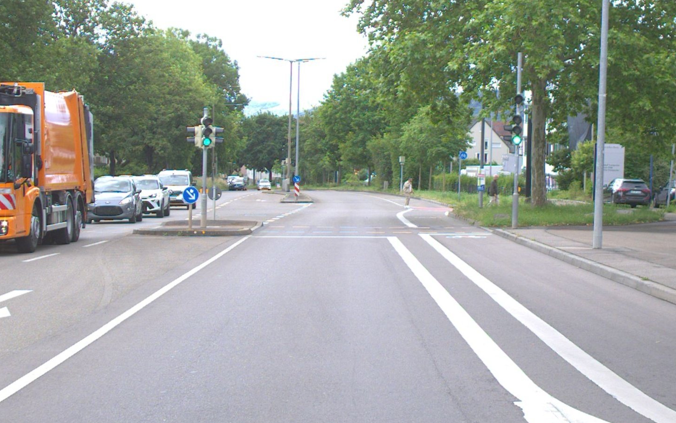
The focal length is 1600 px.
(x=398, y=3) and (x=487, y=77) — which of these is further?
(x=398, y=3)

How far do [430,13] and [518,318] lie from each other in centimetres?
3680

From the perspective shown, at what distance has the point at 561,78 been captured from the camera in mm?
54068

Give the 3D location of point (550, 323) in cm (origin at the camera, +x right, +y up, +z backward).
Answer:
(212, -112, -1608)

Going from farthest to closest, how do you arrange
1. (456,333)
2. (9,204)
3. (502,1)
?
(502,1)
(9,204)
(456,333)

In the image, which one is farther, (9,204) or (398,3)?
(398,3)

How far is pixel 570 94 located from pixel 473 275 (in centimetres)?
3246

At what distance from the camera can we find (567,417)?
9890 millimetres

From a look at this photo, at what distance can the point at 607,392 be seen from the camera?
11.1 metres

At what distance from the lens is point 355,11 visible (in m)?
52.5

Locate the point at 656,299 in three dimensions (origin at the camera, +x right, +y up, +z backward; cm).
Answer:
(378, -104, -1917)

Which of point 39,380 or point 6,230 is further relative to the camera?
point 6,230

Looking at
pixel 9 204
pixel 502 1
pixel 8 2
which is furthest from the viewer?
pixel 8 2

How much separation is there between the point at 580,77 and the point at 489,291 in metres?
28.3

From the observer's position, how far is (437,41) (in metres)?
47.8

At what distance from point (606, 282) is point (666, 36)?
30.8 meters

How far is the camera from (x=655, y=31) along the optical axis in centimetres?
5085

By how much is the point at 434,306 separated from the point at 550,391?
23.5 feet

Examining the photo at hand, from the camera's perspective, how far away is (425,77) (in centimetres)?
4853

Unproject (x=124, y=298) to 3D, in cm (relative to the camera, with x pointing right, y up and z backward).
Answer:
(-255, -103, -1912)

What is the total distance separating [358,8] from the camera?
2062 inches

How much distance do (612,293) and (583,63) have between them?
116ft

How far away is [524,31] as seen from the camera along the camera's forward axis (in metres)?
45.3
